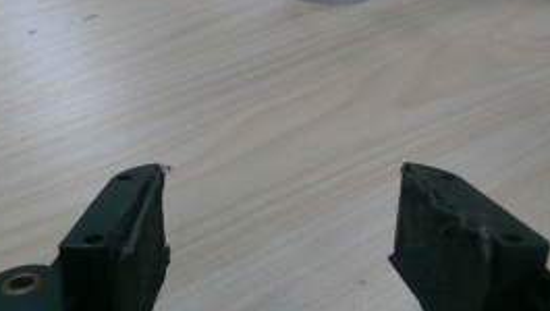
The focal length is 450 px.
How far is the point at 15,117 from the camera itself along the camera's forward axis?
185 millimetres

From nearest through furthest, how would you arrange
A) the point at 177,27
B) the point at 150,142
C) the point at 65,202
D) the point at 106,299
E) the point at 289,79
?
the point at 106,299
the point at 65,202
the point at 150,142
the point at 289,79
the point at 177,27

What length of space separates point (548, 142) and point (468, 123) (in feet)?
0.10

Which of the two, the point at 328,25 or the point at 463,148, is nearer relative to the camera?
the point at 463,148

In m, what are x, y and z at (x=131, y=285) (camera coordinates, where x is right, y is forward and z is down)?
(-0.024, 0.075, 0.022)

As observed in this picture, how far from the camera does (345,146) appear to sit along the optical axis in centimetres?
17.8

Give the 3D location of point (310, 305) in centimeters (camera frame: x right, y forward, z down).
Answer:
(1.0, 13.1, 4.4)

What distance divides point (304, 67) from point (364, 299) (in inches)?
4.70

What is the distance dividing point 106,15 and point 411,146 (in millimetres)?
182

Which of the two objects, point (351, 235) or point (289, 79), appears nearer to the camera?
point (351, 235)

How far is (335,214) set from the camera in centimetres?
15.4

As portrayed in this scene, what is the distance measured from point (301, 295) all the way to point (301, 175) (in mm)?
48

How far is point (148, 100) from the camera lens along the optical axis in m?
0.20

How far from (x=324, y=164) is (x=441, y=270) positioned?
0.09 meters

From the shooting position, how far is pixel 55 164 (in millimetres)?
166

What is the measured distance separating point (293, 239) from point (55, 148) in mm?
101

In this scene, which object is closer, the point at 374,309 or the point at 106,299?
the point at 106,299

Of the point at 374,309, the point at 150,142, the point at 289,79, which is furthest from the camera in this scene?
the point at 289,79

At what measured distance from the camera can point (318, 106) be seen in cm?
19.5

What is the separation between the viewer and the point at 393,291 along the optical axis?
0.443 ft

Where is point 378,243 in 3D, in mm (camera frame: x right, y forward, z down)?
(33, 147, 28)

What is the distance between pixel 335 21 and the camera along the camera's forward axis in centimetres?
24.8

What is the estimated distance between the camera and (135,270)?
0.08 meters
